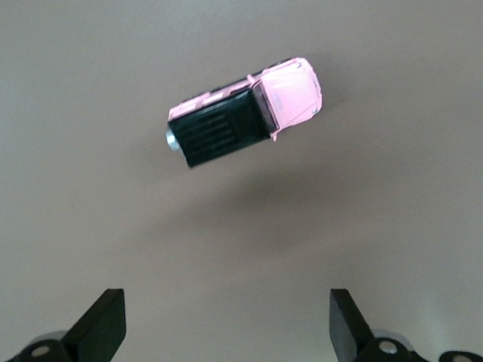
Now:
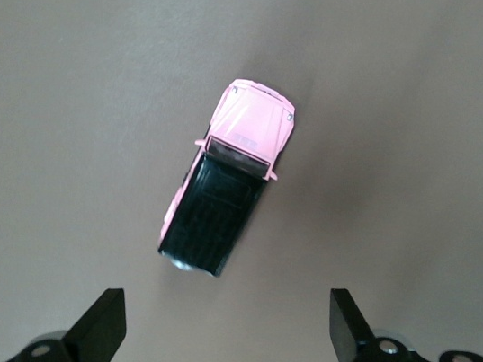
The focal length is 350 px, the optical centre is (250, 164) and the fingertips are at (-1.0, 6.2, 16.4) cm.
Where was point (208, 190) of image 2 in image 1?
[232, 112]
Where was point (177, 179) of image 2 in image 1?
[210, 85]
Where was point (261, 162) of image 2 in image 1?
[275, 122]
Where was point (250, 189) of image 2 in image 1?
[257, 133]
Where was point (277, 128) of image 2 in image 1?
[302, 110]
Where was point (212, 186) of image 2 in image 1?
[237, 112]
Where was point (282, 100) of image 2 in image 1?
[319, 96]
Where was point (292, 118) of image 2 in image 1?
[315, 112]
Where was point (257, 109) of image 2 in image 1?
[301, 89]
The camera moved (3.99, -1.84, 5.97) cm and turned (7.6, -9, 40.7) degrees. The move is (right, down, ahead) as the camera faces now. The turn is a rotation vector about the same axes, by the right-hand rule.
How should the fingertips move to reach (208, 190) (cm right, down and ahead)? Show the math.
Match in image 1: (232, 112)
Lens distortion: small
With the camera's turn undone = (232, 112) rotated by (-7.6, 9, -40.7) degrees = (269, 160)
Parallax in x = 269 - 208 = 61 px
Pixels from centre = 269 - 250 = 19 px
Depth = (focal length * move right - pixels from centre * move ahead) / parallax = (350 * 3.99 - 19 * 5.97) / 61 = (1396.5 - 113.43) / 61 = 1283.07 / 61 = 21.0 cm
Right of the camera = (x - centre x) * depth / focal length = (208 - 250) * 21.0 / 350 = -2.5 cm
Down from the camera = (y - centre y) * depth / focal length = (190 - 164) * 21.0 / 350 = 1.6 cm
Offset = (right, down, depth) - fingertips = (-2.5, 1.6, 21.0) - (-1.0, 6.2, 16.4) = (-1.5, -4.6, 4.6) cm
Is that point where the fingertips would close? no
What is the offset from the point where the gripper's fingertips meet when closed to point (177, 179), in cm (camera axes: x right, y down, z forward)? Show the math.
Match in image 1: (210, 85)
Lens distortion: small
With the camera's turn undone = (210, 85) rotated by (-7.6, 9, -40.7) degrees = (236, 155)
Parallax in x = 236 - 177 = 59 px
Pixels from centre = 236 - 250 = -14 px
Depth = (focal length * move right - pixels from centre * move ahead) / parallax = (350 * 3.99 - (-14) * 5.97) / 59 = (1396.5 - (-83.58)) / 59 = 1480.08 / 59 = 25.1 cm
Right of the camera = (x - centre x) * depth / focal length = (177 - 250) * 25.1 / 350 = -5.2 cm
Down from the camera = (y - centre y) * depth / focal length = (179 - 164) * 25.1 / 350 = 1.1 cm
Offset = (right, down, depth) - fingertips = (-5.2, 1.1, 25.1) - (-1.0, 6.2, 16.4) = (-4.2, -5.1, 8.7) cm
Is that point where the fingertips would close? no
